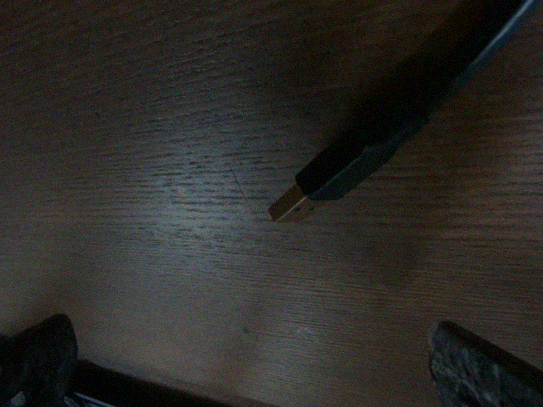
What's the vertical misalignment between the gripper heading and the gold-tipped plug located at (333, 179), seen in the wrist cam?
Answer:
Up: 43 millimetres
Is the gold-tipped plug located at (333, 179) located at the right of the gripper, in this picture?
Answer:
Yes
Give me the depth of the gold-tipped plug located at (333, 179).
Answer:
Approximately 80 millimetres
